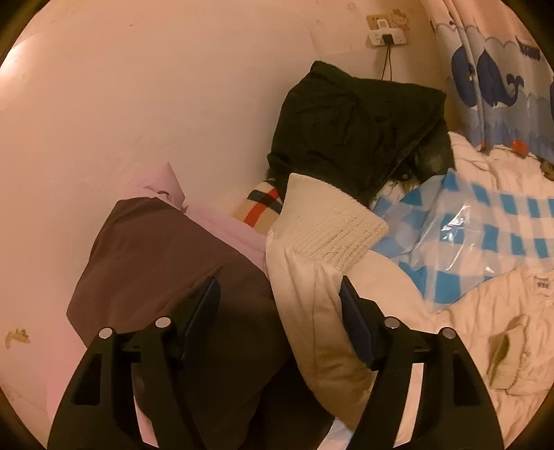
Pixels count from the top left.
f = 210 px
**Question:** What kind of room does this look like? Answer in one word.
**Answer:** Bedroom

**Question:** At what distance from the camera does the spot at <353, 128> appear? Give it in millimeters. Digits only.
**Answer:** 376

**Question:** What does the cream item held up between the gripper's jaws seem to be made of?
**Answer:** Soft fabric

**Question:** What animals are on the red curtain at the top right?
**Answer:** The curtain is pale, with blue whales.

